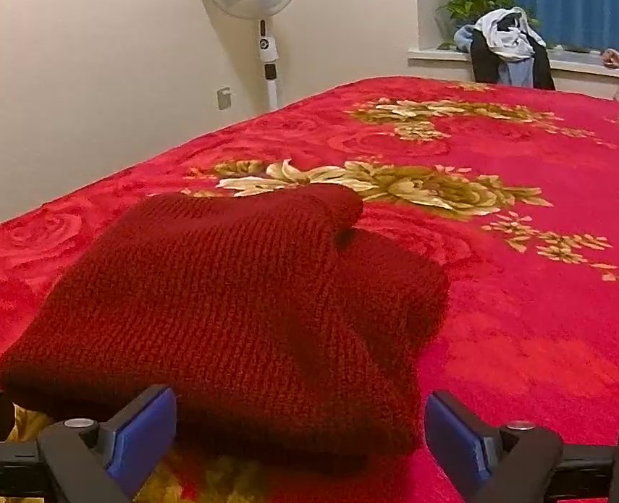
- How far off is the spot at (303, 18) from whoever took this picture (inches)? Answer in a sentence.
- The camera is separated from the spot at (303, 18) by 85.7 inches.
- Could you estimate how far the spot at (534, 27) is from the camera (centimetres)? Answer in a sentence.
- From the viewpoint of this photo, the spot at (534, 27) is 236.1 centimetres away.
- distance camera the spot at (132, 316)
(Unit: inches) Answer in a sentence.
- The distance from the camera to the spot at (132, 316) is 12.2 inches.
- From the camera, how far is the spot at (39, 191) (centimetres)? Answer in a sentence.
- Relative to the camera, the spot at (39, 191) sits at a depth of 157.4 centimetres.
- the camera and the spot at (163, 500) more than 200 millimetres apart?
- Yes.
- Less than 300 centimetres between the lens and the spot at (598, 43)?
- Yes.
